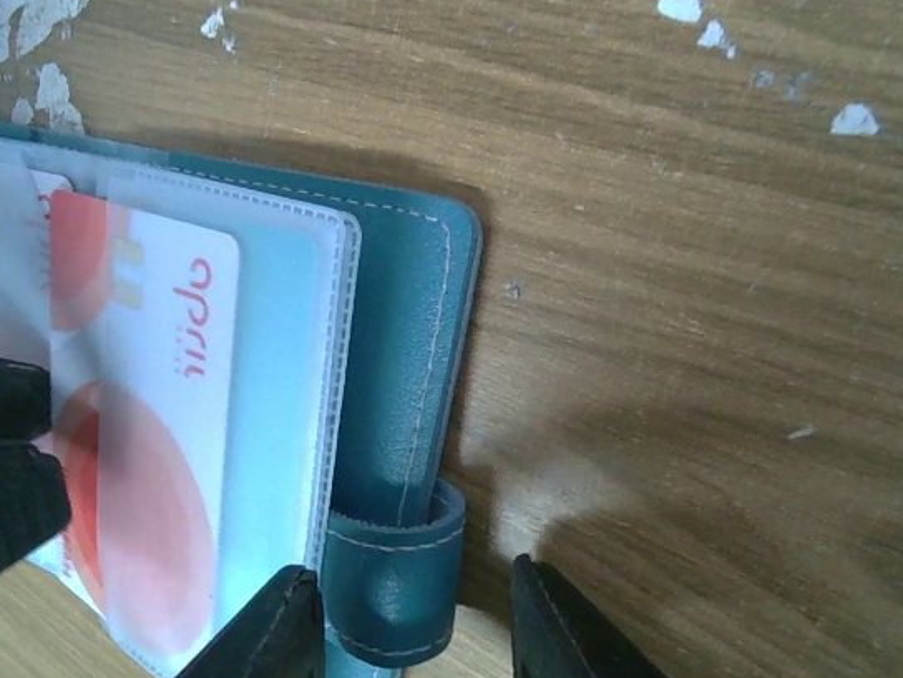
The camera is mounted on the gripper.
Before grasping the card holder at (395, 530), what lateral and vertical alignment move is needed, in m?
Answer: Correction is 0.003 m to the left and 0.013 m up.
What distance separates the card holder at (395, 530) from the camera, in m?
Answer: Close to 0.090 m.
